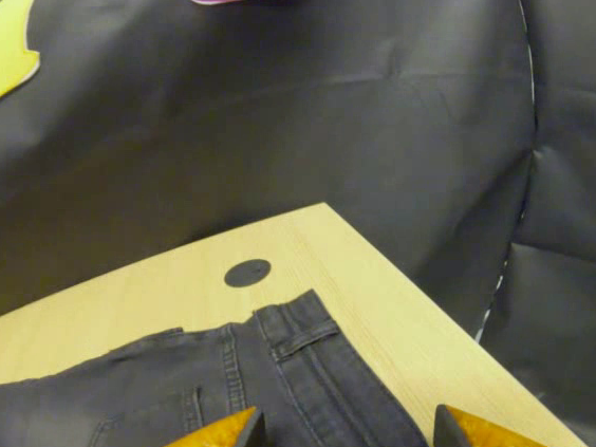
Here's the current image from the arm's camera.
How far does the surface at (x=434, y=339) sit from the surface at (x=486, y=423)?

A straight line from the surface at (x=486, y=423) to the surface at (x=434, y=339) would be 106 mm long.

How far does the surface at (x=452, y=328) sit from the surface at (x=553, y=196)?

A straight line from the surface at (x=553, y=196) to the surface at (x=452, y=328) would be 498 mm long.

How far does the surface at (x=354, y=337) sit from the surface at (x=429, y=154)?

A straight line from the surface at (x=429, y=154) to the surface at (x=354, y=337) would be 389 mm long.

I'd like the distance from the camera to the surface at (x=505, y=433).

By my estimate, the surface at (x=505, y=433) is 87 mm from the camera.

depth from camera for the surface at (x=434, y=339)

The surface at (x=434, y=339) sits 203 mm from the camera.

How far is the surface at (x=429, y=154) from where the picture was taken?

The camera sees the surface at (x=429, y=154) at a depth of 501 mm.

